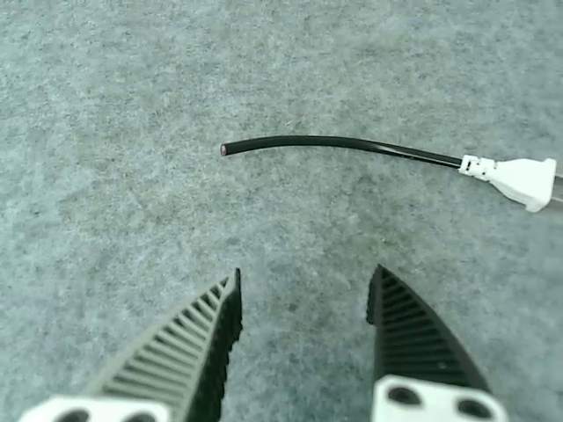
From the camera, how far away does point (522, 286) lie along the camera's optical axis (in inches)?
6.69

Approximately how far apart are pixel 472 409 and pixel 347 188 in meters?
0.132

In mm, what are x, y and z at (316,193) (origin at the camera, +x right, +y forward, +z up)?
(18, 195, 8)

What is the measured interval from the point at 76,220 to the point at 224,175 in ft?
0.245

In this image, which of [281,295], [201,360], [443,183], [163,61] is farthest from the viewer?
[163,61]

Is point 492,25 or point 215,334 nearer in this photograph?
point 215,334

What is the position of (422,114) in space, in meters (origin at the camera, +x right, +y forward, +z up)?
(0.077, 0.214, 0.051)

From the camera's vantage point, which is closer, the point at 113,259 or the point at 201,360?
the point at 201,360

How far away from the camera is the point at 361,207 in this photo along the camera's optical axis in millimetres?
190

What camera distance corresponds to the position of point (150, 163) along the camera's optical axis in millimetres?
208

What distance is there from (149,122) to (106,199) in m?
0.050

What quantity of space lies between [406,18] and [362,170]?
118 mm

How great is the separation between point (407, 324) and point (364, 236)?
89 millimetres

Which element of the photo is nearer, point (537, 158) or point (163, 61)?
point (537, 158)

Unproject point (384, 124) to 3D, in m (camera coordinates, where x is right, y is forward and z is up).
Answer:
(0.056, 0.212, 0.046)

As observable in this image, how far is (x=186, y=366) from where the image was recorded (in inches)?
3.47

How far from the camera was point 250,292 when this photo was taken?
17.4 cm

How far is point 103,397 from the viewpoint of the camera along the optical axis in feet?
0.258

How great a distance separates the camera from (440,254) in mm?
178

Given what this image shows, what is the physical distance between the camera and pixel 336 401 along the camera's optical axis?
15.3cm

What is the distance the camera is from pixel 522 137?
0.672 feet

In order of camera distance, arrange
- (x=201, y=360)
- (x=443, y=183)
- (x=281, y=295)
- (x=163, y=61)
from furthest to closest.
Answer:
(x=163, y=61)
(x=443, y=183)
(x=281, y=295)
(x=201, y=360)

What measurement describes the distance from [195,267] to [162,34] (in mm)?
159
